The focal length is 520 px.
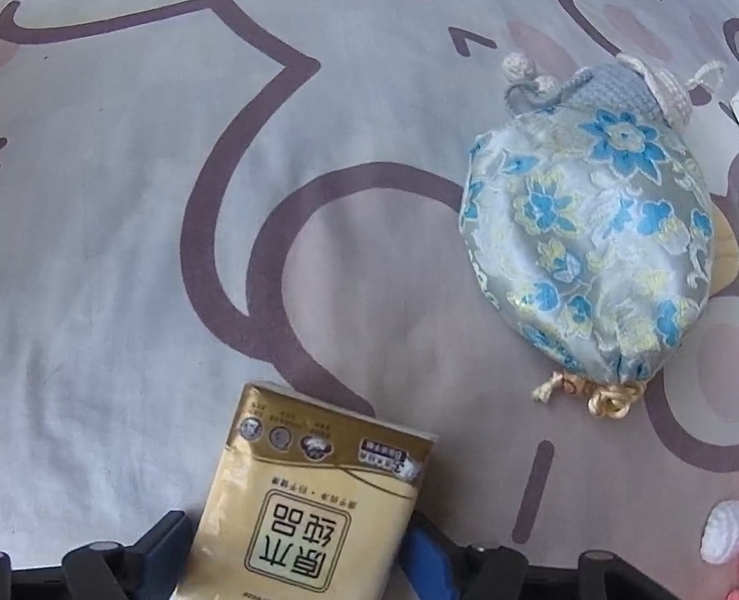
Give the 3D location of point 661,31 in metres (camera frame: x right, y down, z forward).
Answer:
(0.198, -0.188, 0.277)

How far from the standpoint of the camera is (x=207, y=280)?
171 mm

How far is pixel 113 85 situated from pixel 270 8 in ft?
0.27

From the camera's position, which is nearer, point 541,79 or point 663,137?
point 663,137

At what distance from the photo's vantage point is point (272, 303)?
17.1cm

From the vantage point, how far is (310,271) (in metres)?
0.18

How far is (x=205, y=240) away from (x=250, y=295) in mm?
27

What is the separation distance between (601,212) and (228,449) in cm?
13.1

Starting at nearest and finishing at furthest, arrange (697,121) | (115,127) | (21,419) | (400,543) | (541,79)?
1. (400,543)
2. (21,419)
3. (115,127)
4. (541,79)
5. (697,121)

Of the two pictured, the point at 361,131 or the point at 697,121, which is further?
the point at 697,121

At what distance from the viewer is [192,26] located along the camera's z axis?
0.21 m

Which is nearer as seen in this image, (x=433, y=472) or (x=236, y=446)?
(x=236, y=446)

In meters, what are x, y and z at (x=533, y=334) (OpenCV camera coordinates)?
(0.052, 0.009, 0.160)

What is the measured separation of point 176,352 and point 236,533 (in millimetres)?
67

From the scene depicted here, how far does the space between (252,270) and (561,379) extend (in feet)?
0.37

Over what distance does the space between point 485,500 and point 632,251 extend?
3.66 inches

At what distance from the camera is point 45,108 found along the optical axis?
0.19 m

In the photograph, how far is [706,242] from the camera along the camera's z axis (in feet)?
0.47

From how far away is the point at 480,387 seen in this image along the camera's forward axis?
0.17m

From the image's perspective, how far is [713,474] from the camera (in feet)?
0.58

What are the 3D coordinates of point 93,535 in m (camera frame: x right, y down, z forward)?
(-0.088, 0.073, 0.138)

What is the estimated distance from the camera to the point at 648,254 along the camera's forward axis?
0.15 meters

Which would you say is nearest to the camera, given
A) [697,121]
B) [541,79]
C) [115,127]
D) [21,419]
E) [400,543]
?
[400,543]
